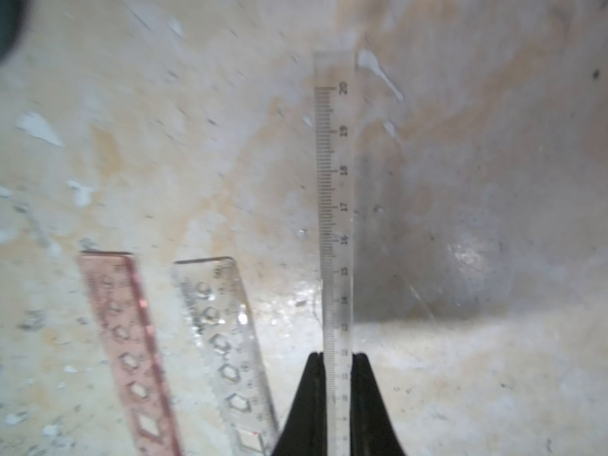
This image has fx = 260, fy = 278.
Q1. Need depth of the point at x=499, y=305 from the camera. I need it in millimeters. Roughly is fine. Tell me briefly.
A1. The depth is 93 mm.

Q2. How far off is the point at x=67, y=388 from whoever took this picture? I need it in millimeters. Roughly is fine. Tell me briefly.
A2. 174 mm or so.

Q3. What's the depth of the point at x=180, y=131 in this frame? I need it in millimeters. Roughly is fine. Tell me briefly.
A3. Roughly 107 mm from the viewpoint.

Q4. Is the point at x=480, y=226 nearer the camera than the point at x=384, y=346 is?
A4. yes

Q5. What depth would a depth sensor at the camera report for the point at x=97, y=99? I need it in millimeters. Roughly is fine. Tell me briefly.
A5. The point at x=97, y=99 sits about 112 mm away.

Q6. The point at x=234, y=387 — depth? I need it in millimeters. Roughly is fine. Tell me briefly.
A6. 140 mm from the camera.

